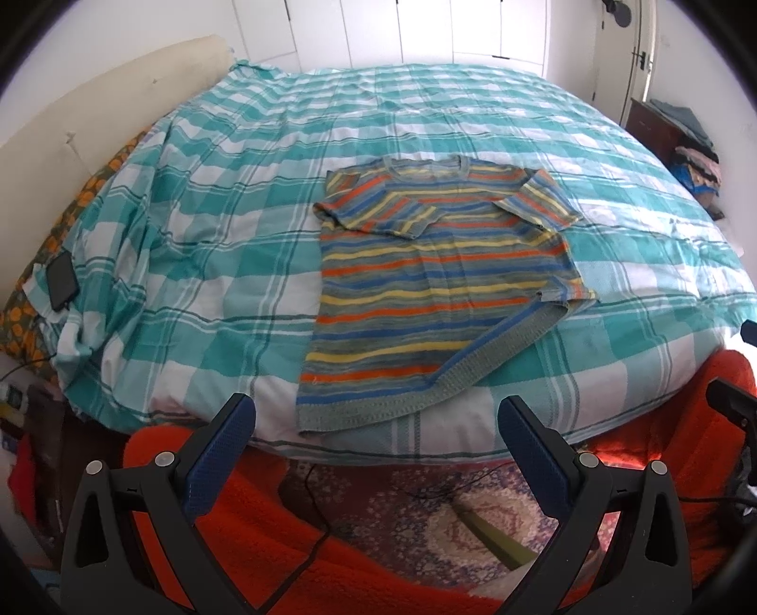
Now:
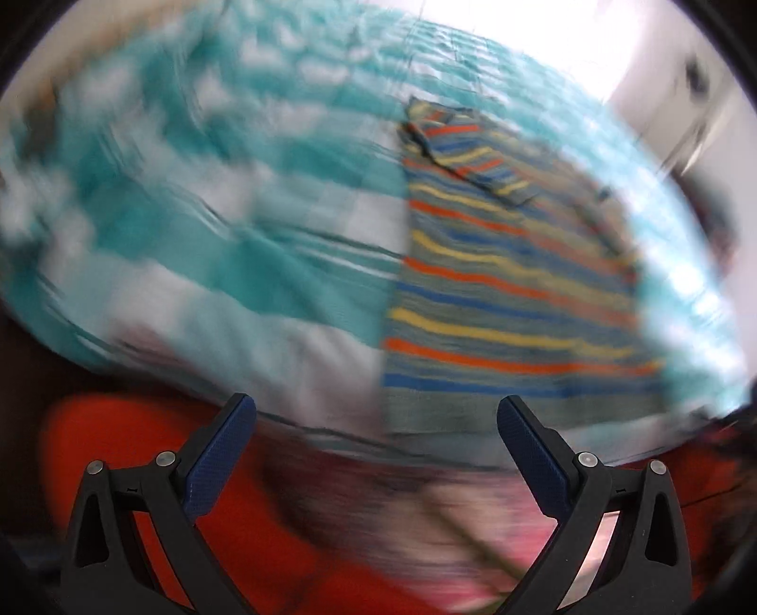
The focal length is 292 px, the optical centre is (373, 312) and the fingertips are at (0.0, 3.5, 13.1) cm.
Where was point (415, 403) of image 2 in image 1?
[318, 412]
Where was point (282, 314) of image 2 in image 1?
[245, 375]
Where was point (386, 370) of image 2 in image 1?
[298, 395]
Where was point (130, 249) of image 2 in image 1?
[151, 353]
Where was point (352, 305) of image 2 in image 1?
[283, 359]
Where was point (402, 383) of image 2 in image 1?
[308, 401]
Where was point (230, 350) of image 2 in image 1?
[216, 401]
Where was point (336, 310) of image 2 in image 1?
[272, 364]
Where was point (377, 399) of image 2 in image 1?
[295, 414]
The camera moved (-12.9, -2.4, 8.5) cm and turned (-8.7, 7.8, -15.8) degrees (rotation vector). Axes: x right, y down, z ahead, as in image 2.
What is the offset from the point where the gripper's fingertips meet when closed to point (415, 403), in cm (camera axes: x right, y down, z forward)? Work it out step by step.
In image 1: (318, 412)
Lens distortion: small
With the camera's turn undone = (318, 412) rotated by (8.7, -7.8, 15.8) degrees = (259, 344)
Disparity in x = 259 - 415 = -156 px
Pixels from centre = 259 - 373 = -114 px
Depth = (focal length × move right - pixels from centre × move ahead) / disparity = (292 × (-12.9) - (-114) × 8.5) / (-156) = (-3766.8 - (-969)) / (-156) = -2797.8 / (-156) = 17.9 cm
Right of the camera ≈ 2.7 cm
Down from the camera ≈ 5.8 cm
Offset = (right, down, depth) - fingertips = (2.7, 5.8, 17.9) - (0.0, 3.5, 13.1) = (2.7, 2.3, 4.8) cm
Would closing now pinch that exact spot? no
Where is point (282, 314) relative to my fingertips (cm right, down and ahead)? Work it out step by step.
In image 1: (245, 375)
Lens distortion: too large to triangulate
Depth ≈ 19.1 cm
Right of the camera ≈ -6.1 cm
Down from the camera ≈ 0.1 cm
Offset = (right, down, depth) - fingertips = (-6.1, 0.1, 19.1) - (0.0, 3.5, 13.1) = (-6.1, -3.4, 6.0) cm
Would closing now pinch that exact spot? no
